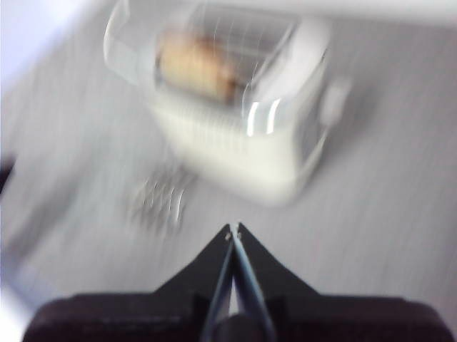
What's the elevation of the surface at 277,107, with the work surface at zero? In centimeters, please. 17.9
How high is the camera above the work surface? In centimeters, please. 44.9
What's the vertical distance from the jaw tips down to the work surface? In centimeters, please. 33.2
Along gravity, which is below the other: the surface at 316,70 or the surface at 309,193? surface at 309,193
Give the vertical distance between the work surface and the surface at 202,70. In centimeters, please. 19.3
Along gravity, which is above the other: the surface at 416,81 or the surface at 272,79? surface at 272,79
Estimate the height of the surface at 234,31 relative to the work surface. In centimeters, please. 18.9
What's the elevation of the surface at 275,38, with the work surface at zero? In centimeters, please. 19.1
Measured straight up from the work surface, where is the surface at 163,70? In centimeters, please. 18.7
